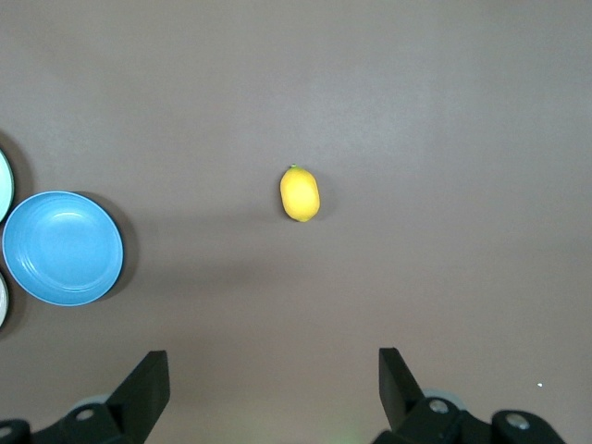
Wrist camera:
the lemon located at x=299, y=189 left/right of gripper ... right
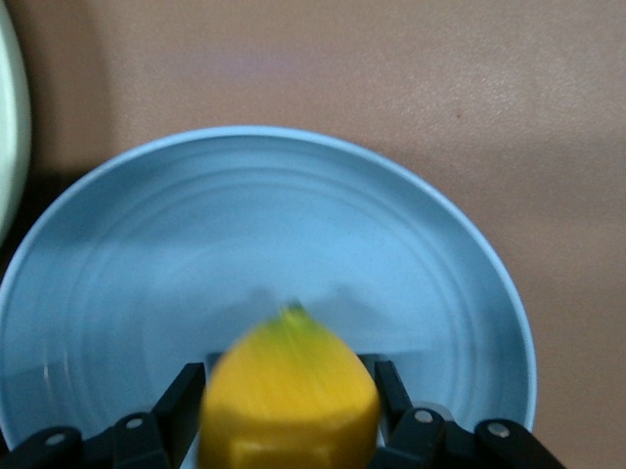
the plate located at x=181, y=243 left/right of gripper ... left
